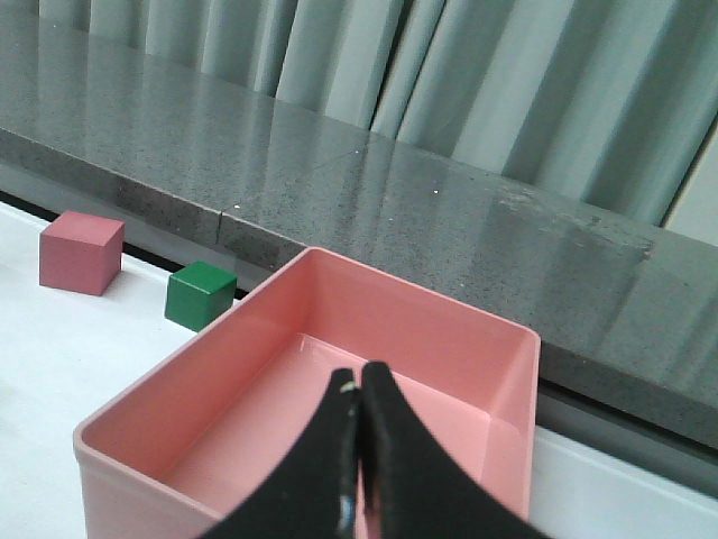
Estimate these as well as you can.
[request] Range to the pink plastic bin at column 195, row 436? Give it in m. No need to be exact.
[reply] 0.42 m.
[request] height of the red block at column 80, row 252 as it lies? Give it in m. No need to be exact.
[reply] 0.06 m.
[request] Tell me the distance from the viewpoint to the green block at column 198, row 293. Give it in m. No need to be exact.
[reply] 0.54 m.
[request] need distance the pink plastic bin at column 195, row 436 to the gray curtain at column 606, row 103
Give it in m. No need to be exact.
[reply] 0.97 m.
